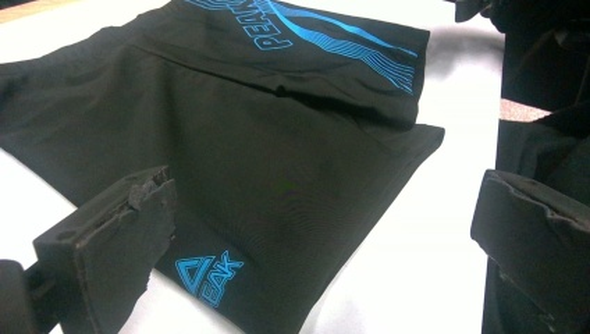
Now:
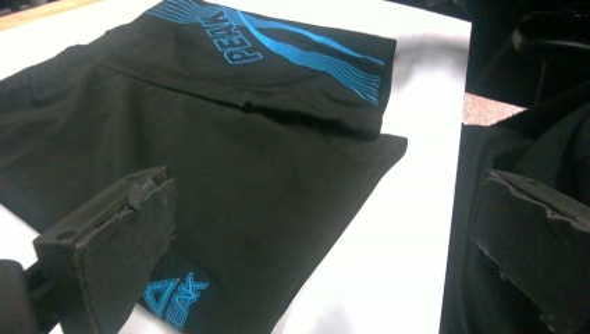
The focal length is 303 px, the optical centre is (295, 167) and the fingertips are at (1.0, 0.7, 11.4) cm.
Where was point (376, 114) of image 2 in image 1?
[411, 104]
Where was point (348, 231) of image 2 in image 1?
[384, 220]
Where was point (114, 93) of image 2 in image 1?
[147, 74]
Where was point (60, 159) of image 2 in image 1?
[95, 135]
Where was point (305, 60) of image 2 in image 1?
[337, 48]
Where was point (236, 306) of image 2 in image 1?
[272, 287]
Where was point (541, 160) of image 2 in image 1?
[588, 159]
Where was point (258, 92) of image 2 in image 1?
[290, 77]
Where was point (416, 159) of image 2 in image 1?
[454, 150]
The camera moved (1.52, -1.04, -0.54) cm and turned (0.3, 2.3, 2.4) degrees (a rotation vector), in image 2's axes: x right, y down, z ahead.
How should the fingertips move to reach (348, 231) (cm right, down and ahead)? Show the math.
Same point in image 1: (384, 220)
Lens distortion: small
Without the rotation = (384, 220) rotated by (-0.3, -2.3, -2.4) degrees = (373, 218)
Disparity in x = 373 - 348 = 25 px
Pixels from centre = 373 - 295 = 78 px
Depth = (focal length * move right - pixels from centre * move ahead) / disparity = (303 * 1.52 - 78 * (-0.54)) / 25 = (460.56 - (-42.12)) / 25 = 502.68 / 25 = 20.1 cm
Right of the camera = (x - centre x) * depth / focal length = (348 - 295) * 20.1 / 303 = 3.5 cm
Down from the camera = (y - centre y) * depth / focal length = (231 - 167) * 20.1 / 303 = 4.2 cm
From the fingertips = (right, down, depth) - fingertips = (3.5, 4.2, 20.1) - (1.0, 0.7, 11.4) = (2.5, 3.5, 8.7) cm
Between the fingers? no
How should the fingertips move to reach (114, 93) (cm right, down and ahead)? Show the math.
Same point in image 1: (147, 74)
Lens distortion: small
Without the rotation = (147, 74) rotated by (-0.3, -2.3, -2.4) degrees = (128, 80)
Disparity in x = 128 - 114 = 14 px
Pixels from centre = 128 - 295 = -167 px
Depth = (focal length * move right - pixels from centre * move ahead) / disparity = (303 * 1.52 - (-167) * (-0.54)) / 14 = (460.56 - 90.18) / 14 = 370.38 / 14 = 26.5 cm
Right of the camera = (x - centre x) * depth / focal length = (114 - 295) * 26.5 / 303 = -15.8 cm
Down from the camera = (y - centre y) * depth / focal length = (93 - 167) * 26.5 / 303 = -6.5 cm
From the fingertips = (right, down, depth) - fingertips = (-15.8, -6.5, 26.5) - (1.0, 0.7, 11.4) = (-16.8, -7.2, 15.1) cm
Between the fingers? no
